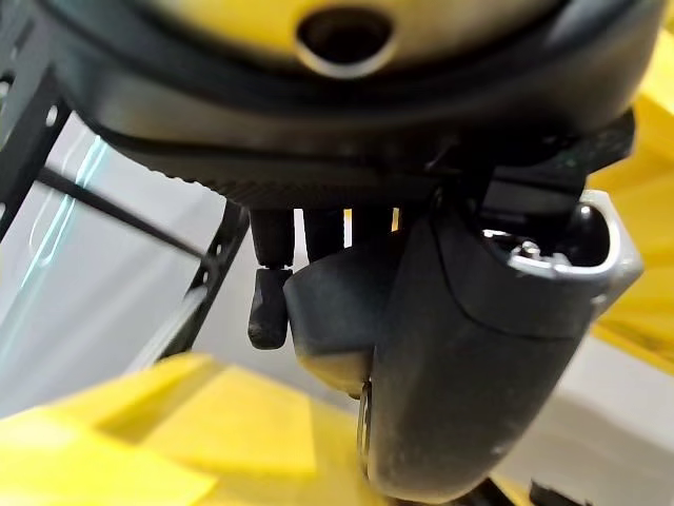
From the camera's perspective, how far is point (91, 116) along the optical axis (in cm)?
5.5

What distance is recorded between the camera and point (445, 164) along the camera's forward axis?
0.061 m

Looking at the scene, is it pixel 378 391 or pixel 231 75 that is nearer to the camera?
pixel 231 75

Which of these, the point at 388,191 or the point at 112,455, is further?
the point at 112,455

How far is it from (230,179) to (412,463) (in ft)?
0.273

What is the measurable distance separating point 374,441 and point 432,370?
1.43 inches

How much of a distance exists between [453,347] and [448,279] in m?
0.015

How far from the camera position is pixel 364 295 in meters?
0.096

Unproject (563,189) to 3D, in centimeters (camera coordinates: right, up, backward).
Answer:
(3.7, 1.3, -5.6)

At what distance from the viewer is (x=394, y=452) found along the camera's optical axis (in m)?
0.087

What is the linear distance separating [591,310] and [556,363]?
0.012 m

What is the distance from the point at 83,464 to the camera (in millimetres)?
132

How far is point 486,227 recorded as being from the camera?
6.1 cm

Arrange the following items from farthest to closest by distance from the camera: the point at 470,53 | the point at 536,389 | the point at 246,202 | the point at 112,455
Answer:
the point at 112,455, the point at 246,202, the point at 536,389, the point at 470,53

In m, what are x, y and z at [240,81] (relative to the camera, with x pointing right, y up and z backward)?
(-0.017, 0.028, -0.048)

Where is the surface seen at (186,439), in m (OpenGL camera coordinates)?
(-0.089, -0.093, -0.175)

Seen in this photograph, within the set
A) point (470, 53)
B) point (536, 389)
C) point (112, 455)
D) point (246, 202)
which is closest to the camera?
point (470, 53)

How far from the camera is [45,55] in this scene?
16.4 centimetres

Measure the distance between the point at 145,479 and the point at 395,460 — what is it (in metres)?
0.119

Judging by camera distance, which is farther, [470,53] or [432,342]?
[432,342]

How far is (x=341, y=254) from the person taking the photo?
4.21 inches

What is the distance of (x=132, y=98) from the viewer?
5.0 centimetres
